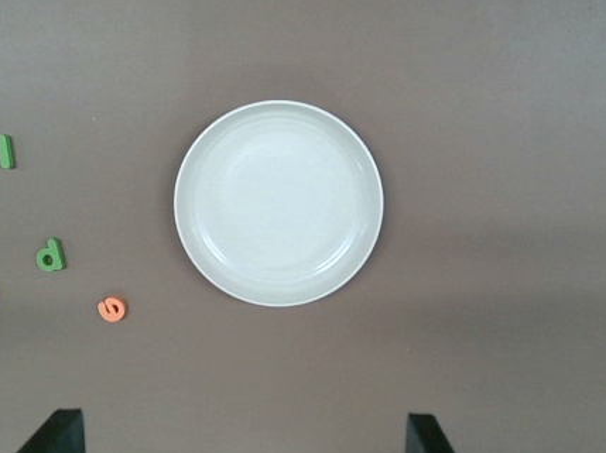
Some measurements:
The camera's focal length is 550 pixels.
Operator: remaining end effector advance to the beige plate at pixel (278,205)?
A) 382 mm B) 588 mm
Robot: A) 382 mm
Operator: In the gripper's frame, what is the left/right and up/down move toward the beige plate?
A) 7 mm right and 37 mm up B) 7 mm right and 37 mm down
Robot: A) 7 mm right and 37 mm up
